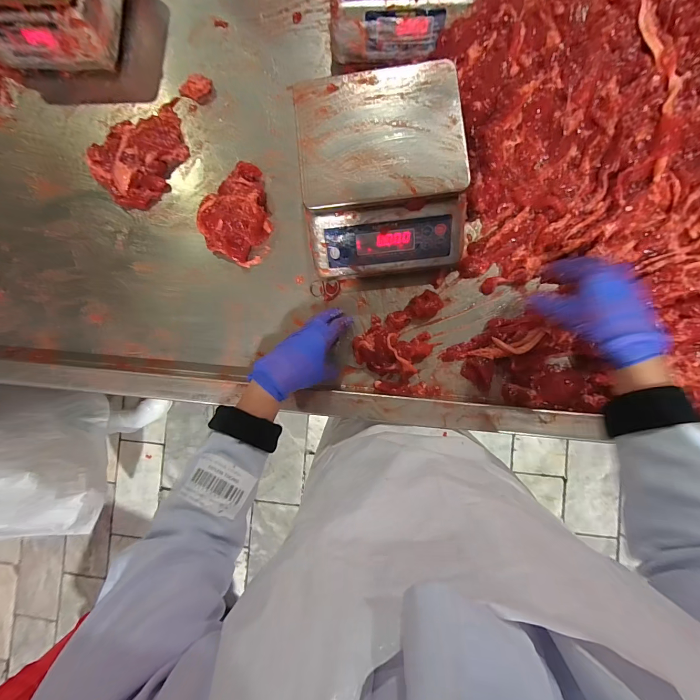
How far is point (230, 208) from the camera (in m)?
0.532
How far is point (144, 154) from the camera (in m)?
0.564
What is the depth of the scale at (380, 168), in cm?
50.2
